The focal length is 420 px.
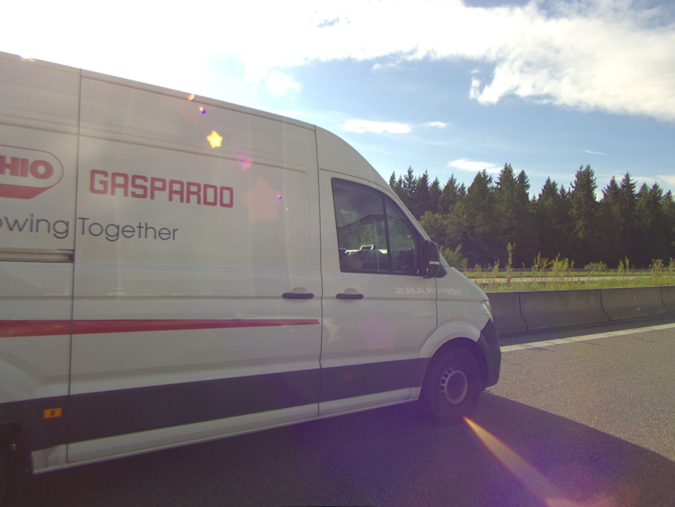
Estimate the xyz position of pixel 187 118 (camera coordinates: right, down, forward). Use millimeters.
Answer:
(-991, -852, 2724)

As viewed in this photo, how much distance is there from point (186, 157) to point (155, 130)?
23cm

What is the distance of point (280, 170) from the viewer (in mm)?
3038

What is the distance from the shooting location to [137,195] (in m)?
2.50

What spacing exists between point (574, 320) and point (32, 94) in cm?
1165

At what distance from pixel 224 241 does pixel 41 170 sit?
3.43ft

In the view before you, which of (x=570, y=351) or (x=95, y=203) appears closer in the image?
(x=95, y=203)

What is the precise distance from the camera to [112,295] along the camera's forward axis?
7.75 feet

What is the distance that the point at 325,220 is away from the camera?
322 cm

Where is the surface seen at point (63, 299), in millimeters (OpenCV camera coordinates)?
(-1486, 241, 2230)

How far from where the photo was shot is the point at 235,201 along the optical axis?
2893 mm

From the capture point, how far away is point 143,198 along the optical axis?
97.8 inches

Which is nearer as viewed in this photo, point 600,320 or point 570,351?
point 570,351

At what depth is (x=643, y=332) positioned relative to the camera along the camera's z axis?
9.04 m

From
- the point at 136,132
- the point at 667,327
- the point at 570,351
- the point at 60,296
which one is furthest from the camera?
the point at 667,327

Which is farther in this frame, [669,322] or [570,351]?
[669,322]

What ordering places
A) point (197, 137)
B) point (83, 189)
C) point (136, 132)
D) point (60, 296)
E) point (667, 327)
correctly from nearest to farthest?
point (60, 296) < point (83, 189) < point (136, 132) < point (197, 137) < point (667, 327)

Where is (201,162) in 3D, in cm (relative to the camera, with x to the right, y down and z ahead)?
(-89, -56, 269)

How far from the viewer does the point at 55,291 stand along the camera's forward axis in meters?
2.21

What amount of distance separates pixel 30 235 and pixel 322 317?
184 centimetres

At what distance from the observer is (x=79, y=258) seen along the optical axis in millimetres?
2303

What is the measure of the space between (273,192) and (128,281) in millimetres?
1196

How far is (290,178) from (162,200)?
92 cm
